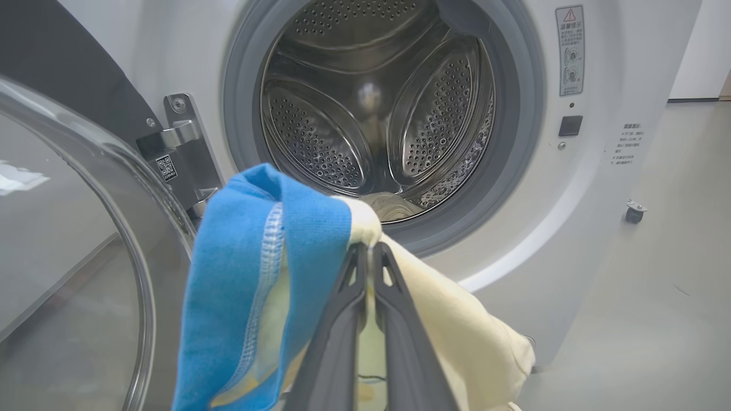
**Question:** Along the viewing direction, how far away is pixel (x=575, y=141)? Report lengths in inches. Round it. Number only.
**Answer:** 12

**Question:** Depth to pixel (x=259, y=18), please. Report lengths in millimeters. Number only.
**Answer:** 240

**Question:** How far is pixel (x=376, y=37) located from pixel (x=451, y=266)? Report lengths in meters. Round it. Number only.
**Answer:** 0.44

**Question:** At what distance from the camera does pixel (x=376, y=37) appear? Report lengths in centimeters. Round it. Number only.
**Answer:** 52

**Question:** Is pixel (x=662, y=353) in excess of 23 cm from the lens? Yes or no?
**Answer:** yes

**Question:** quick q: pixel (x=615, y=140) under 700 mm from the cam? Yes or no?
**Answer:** yes

